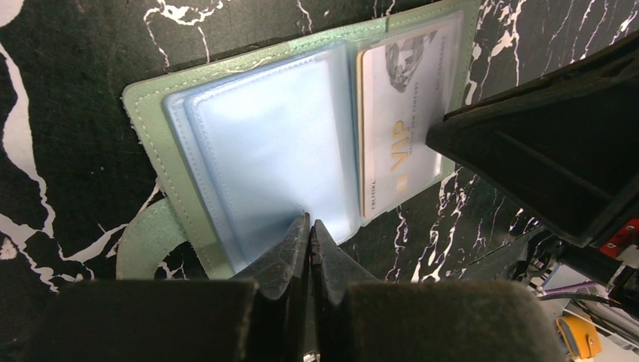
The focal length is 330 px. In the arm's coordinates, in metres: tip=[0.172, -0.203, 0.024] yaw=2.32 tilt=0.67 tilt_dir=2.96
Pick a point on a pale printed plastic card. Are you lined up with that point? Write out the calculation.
Pale printed plastic card: at (409, 63)
Going straight down, the gripper lands at: (301, 216)
Gap right in the picture: about 0.055 m
Gap up in the picture: about 0.065 m
Picture right, in the arm's axes = (cos(yaw), sin(yaw)) = (cos(2.32), sin(2.32)) = (-0.681, 0.732)
Picture up, in the arm's axes = (-sin(yaw), cos(yaw)) = (-0.732, -0.681)
Move = gap right * picture right + gap up * picture up = 0.055 * (-0.681, 0.732) + 0.065 * (-0.732, -0.681) = (-0.085, -0.004) m
Goal = tip + move = (0.172, -0.203) + (-0.085, -0.004) = (0.087, -0.207) m
Distance to move = sqrt((-0.085)^2 + (-0.004)^2) = 0.085 m
Lined up (within 0.02 m)? 0.085 >= 0.02, so no
